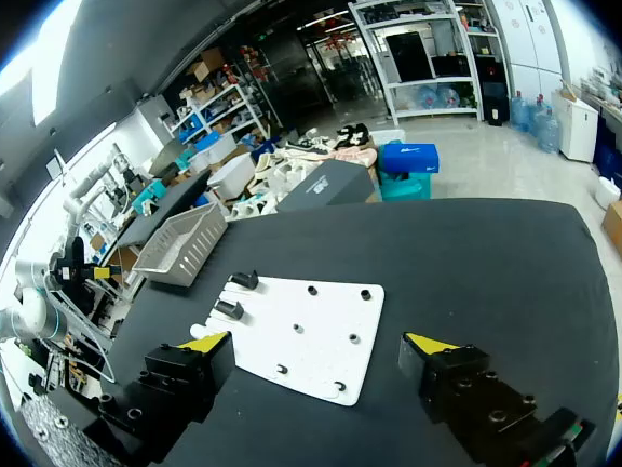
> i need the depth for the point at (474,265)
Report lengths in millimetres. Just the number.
248
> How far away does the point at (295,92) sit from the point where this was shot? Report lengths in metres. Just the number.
4.09
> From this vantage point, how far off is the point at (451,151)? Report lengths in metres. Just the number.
1.77
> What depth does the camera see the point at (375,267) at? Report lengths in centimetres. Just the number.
32
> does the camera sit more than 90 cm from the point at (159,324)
No
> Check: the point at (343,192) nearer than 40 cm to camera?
No
